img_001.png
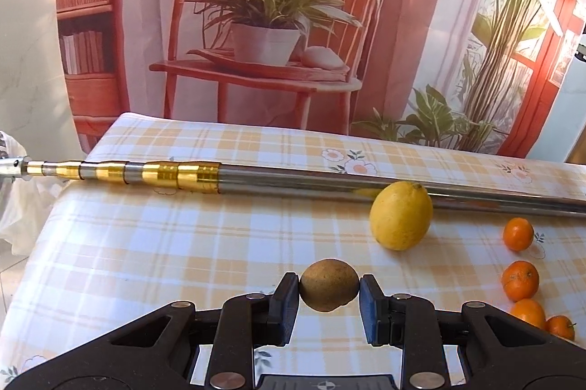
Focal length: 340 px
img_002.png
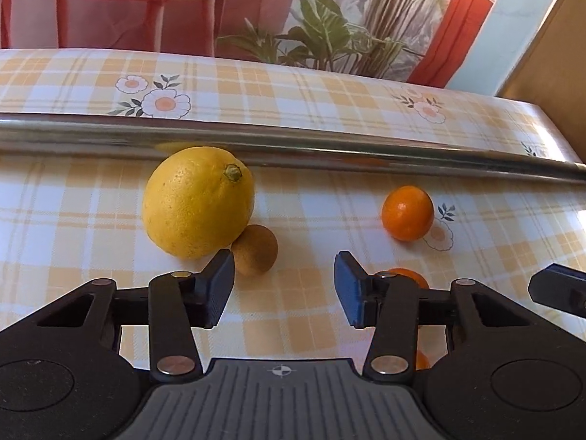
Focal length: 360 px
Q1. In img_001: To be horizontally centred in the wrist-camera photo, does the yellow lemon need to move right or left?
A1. left

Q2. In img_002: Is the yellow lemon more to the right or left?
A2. left

